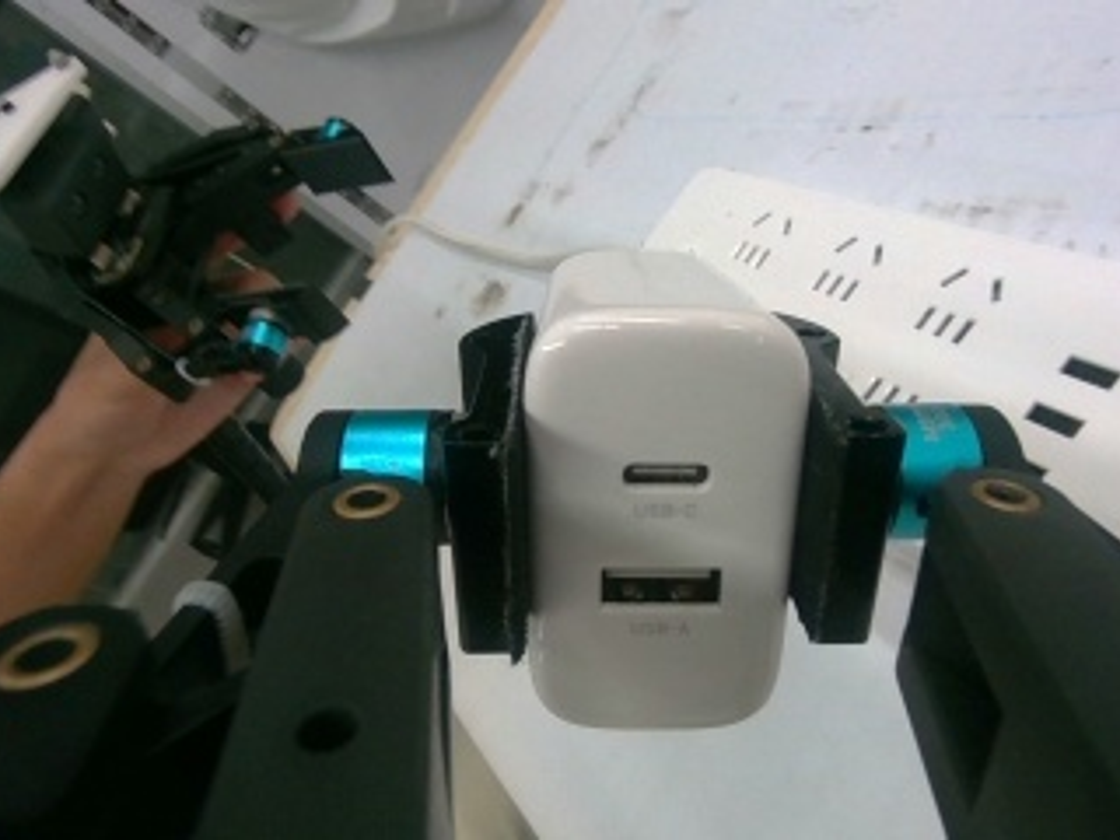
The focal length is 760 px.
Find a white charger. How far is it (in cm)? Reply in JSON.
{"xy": [666, 376], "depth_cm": 8.6}
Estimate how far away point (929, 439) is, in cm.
8.7
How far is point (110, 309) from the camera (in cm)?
28.7
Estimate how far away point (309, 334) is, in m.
0.266
